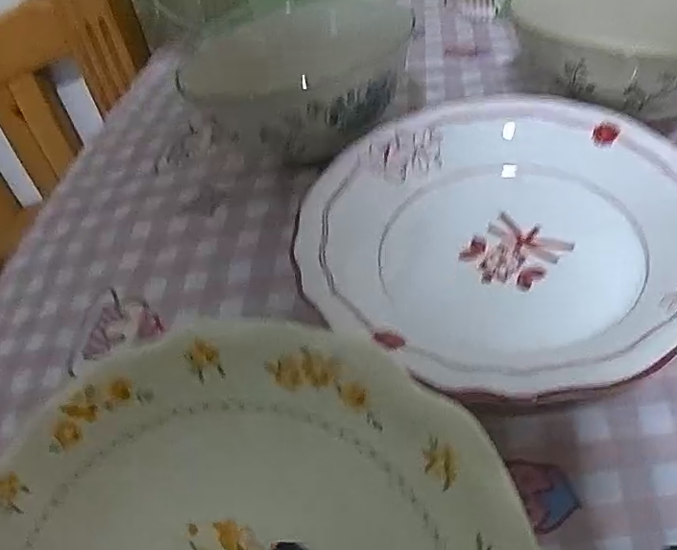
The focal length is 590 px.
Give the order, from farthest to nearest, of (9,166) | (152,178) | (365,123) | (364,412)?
(9,166)
(152,178)
(365,123)
(364,412)

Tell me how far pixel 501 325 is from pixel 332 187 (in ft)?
0.319

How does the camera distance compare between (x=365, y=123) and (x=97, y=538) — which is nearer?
(x=97, y=538)

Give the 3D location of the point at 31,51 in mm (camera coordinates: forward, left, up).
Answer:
(586, 364, 271)

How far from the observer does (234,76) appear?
1.086 ft

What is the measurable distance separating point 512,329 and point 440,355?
0.107ft

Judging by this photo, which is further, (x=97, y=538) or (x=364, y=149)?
(x=364, y=149)

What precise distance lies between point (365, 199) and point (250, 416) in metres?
0.113

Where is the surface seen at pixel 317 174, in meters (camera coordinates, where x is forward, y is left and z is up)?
(0.329, 0.013, 0.056)

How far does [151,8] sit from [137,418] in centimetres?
52.8

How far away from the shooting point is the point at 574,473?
178 mm

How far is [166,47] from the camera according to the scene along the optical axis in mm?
556

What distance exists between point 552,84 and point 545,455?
200mm

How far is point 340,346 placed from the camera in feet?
0.632

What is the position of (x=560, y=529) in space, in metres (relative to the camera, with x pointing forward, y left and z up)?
(0.166, -0.069, -0.080)

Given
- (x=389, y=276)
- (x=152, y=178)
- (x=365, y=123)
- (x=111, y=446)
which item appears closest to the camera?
(x=111, y=446)

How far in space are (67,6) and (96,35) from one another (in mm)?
50

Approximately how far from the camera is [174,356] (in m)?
0.214

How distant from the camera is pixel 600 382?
16.4cm

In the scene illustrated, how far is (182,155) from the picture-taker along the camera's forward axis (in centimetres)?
38.3

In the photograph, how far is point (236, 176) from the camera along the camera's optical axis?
1.138 ft

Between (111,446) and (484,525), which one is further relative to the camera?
(111,446)

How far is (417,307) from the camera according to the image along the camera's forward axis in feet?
0.768
